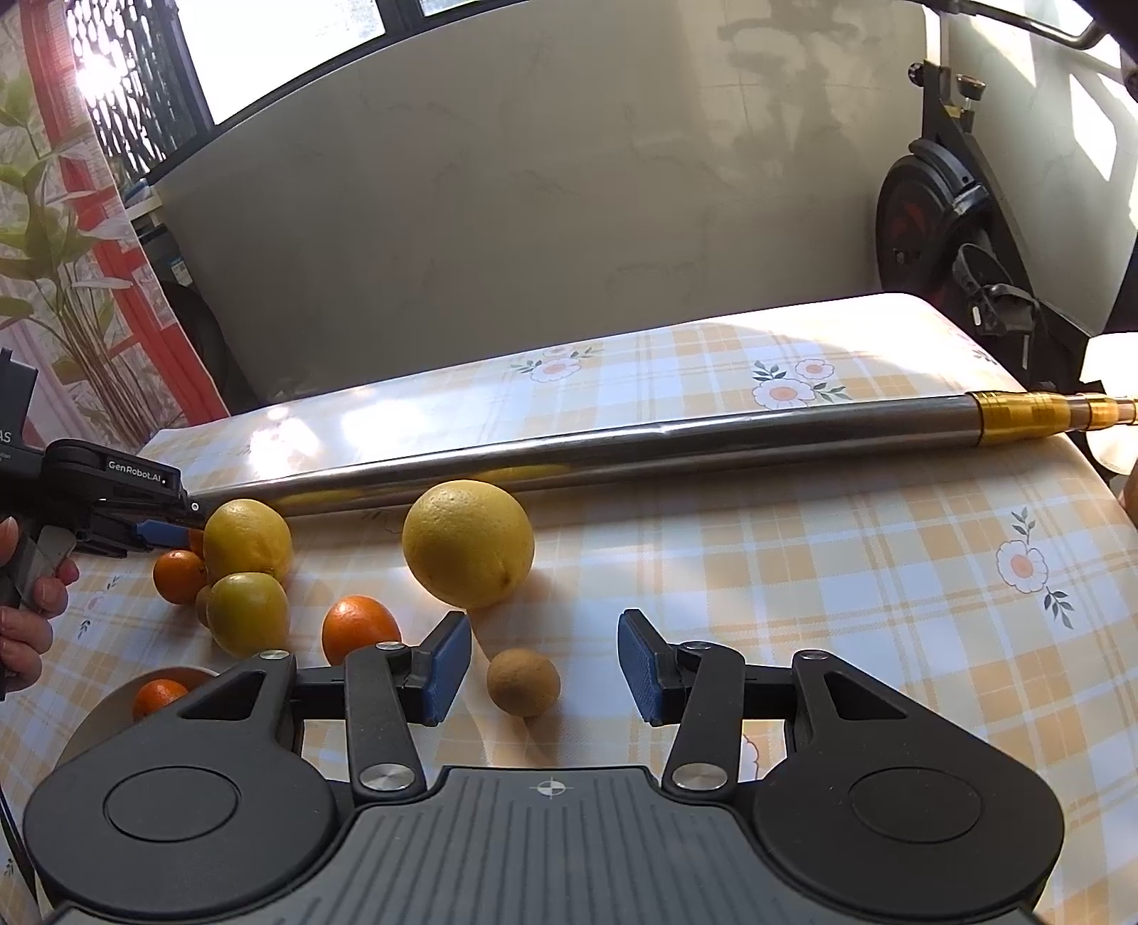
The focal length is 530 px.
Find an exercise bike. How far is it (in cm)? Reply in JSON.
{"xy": [947, 212], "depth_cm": 63.8}
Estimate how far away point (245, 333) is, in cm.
152.8
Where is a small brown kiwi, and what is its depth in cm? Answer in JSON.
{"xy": [522, 679], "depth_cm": 18.3}
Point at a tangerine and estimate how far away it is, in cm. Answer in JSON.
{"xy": [360, 628], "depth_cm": 21.1}
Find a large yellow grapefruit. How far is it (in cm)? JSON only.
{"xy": [468, 542], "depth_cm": 21.1}
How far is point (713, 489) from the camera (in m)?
0.257
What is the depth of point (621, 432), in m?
0.266
